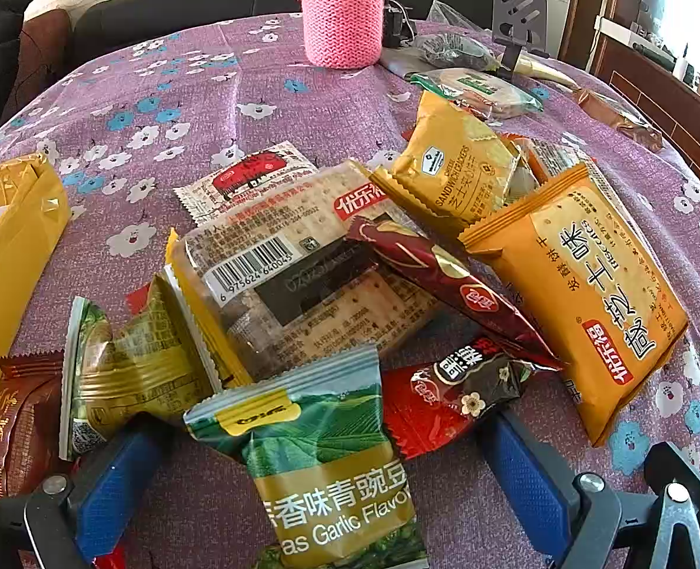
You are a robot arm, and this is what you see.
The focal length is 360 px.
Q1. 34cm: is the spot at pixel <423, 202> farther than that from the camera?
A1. No.

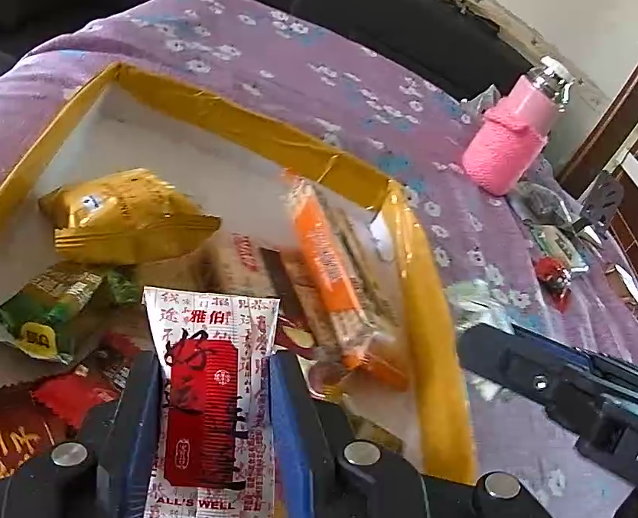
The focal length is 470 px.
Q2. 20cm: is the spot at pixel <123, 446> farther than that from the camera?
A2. No.

